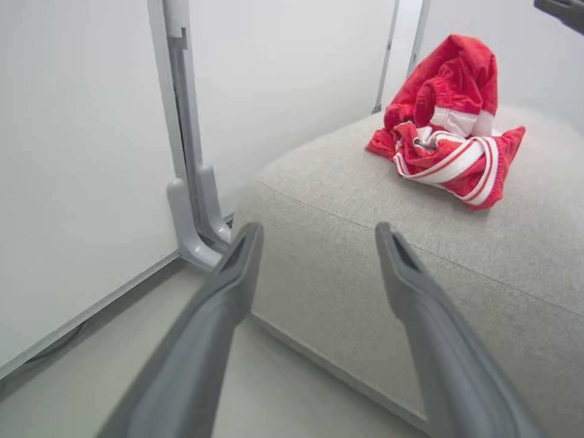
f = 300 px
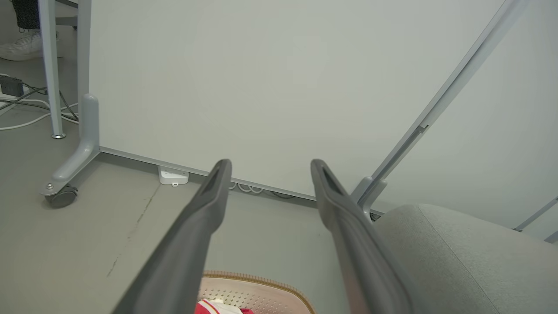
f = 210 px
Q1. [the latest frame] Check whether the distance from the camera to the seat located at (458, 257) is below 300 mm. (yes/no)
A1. No.

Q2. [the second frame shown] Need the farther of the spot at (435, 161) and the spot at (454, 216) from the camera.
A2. The spot at (435, 161).

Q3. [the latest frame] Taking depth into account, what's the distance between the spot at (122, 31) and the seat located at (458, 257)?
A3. 916 mm.

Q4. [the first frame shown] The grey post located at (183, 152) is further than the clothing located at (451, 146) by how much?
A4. 312 mm.

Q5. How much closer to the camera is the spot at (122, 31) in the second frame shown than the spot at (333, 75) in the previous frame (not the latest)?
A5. 482 mm.

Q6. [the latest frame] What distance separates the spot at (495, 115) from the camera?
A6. 734 mm.

